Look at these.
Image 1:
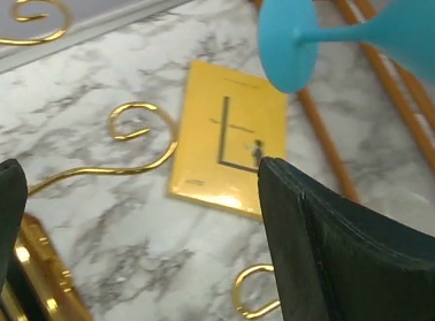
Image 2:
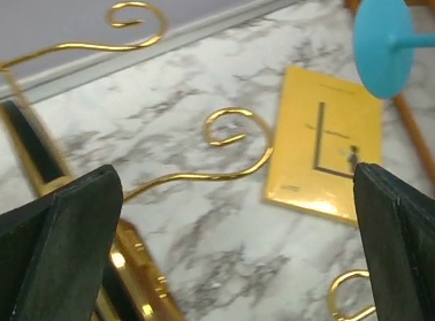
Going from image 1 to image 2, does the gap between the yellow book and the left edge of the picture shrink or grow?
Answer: Grow
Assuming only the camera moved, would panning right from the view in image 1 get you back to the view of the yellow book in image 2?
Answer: No
